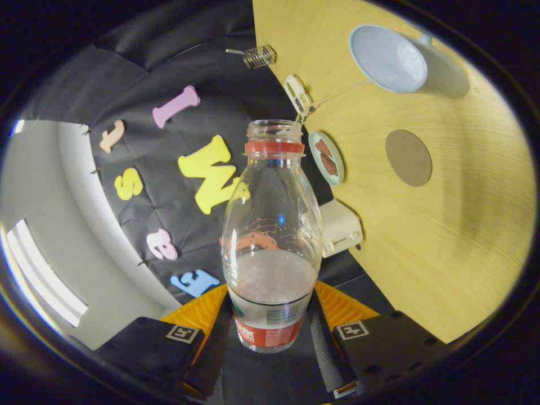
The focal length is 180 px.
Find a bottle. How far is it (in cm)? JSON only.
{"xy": [273, 223], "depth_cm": 8.5}
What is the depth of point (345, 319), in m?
0.08
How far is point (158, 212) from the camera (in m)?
0.93
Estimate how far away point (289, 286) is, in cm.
8.9
